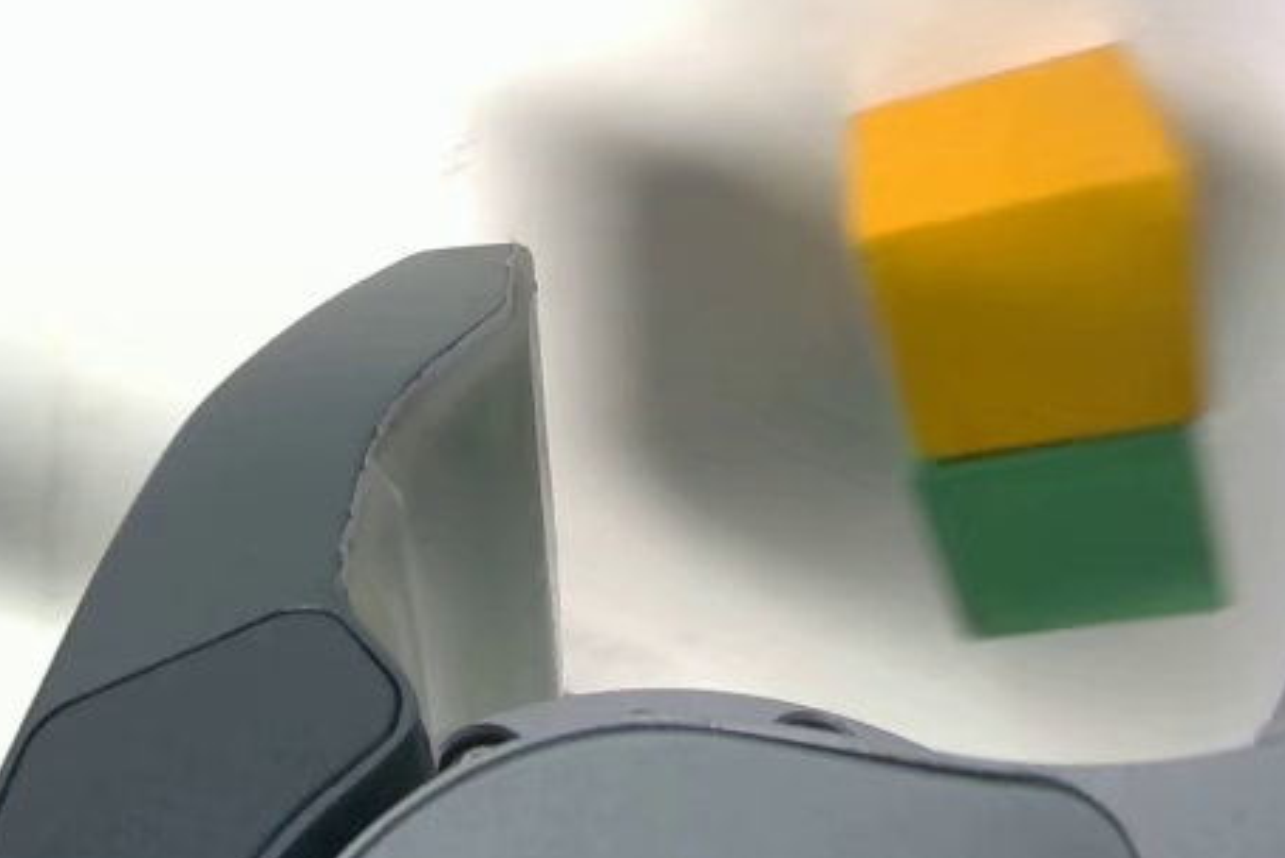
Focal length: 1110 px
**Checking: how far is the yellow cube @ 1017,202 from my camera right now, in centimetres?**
13.9 cm.

